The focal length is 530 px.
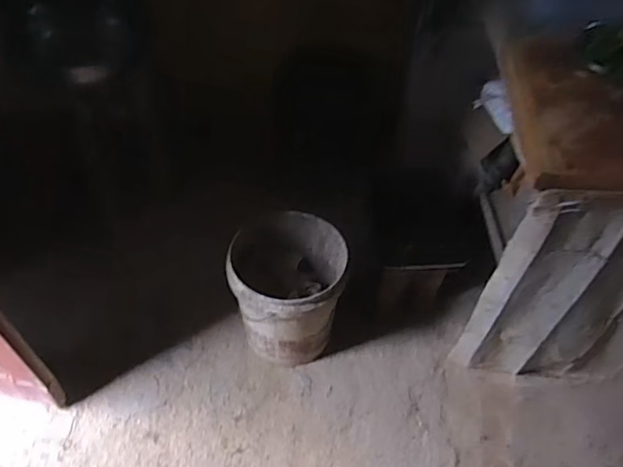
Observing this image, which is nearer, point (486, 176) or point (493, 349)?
point (493, 349)

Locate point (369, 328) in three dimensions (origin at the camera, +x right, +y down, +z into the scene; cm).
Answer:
(16.9, 28.6, 156.6)

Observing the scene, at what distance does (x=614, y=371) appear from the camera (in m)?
1.39

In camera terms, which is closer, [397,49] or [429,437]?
[429,437]

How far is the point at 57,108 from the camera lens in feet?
5.06

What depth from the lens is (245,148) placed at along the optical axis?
195.7cm

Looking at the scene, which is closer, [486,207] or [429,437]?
[429,437]

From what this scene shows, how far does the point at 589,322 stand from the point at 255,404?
87.0 cm

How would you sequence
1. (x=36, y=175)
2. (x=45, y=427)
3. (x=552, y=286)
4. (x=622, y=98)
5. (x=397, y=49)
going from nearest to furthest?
(x=622, y=98), (x=552, y=286), (x=45, y=427), (x=36, y=175), (x=397, y=49)

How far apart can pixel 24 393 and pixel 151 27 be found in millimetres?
1118

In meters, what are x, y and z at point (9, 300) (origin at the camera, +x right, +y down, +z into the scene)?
(-0.885, 0.199, 1.508)

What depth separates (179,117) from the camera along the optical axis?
1851 mm

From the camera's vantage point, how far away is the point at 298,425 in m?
1.40

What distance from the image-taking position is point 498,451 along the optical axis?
4.445 feet

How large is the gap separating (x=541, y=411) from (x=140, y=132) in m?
1.43

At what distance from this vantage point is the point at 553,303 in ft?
4.01

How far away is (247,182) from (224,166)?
97 mm

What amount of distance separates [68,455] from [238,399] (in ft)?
1.54

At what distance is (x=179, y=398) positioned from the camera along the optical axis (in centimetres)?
142.4

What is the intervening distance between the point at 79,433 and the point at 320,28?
1582 millimetres

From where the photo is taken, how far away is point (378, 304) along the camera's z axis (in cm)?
155.8

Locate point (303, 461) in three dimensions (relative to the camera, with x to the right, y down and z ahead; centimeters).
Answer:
(-2.2, 59.7, 132.6)

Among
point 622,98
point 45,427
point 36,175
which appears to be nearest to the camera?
point 622,98
